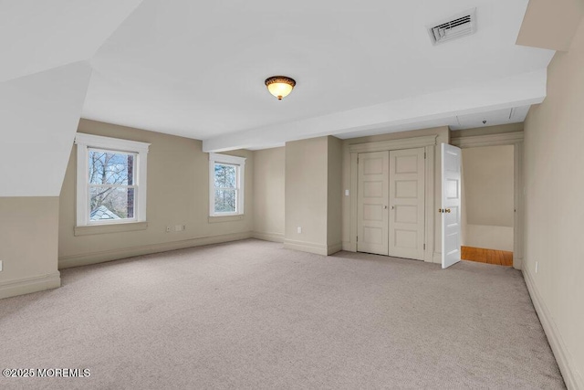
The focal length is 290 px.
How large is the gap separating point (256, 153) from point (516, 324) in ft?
20.0

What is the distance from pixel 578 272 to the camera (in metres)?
1.69

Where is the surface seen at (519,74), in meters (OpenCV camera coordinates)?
(2.29, -1.21, 2.88)

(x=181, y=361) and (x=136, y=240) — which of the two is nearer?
(x=181, y=361)

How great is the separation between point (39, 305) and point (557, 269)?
184 inches

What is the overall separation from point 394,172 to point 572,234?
3499mm

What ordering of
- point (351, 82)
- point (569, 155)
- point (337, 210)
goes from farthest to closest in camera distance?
point (337, 210), point (351, 82), point (569, 155)

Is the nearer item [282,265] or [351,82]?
[351,82]

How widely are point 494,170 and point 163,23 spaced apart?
7.13 m

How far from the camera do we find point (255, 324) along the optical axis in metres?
2.54

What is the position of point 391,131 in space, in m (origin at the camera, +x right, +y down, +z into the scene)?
(1.80, -1.14, 5.19)

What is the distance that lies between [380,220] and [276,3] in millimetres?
4348

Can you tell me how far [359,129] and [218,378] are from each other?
3.52 metres

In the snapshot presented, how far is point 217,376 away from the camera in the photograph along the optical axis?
5.98 ft

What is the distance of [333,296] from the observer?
10.6 feet

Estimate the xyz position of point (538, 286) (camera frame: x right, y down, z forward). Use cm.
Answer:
(247, 91, 287)

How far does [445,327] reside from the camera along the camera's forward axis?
251cm

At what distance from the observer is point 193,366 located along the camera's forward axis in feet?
6.31

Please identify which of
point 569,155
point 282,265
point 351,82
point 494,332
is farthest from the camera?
point 282,265

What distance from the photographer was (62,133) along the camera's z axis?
2.99 m

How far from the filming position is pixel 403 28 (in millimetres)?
2098

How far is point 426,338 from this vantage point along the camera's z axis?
7.61 feet

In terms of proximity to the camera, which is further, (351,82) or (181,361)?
(351,82)
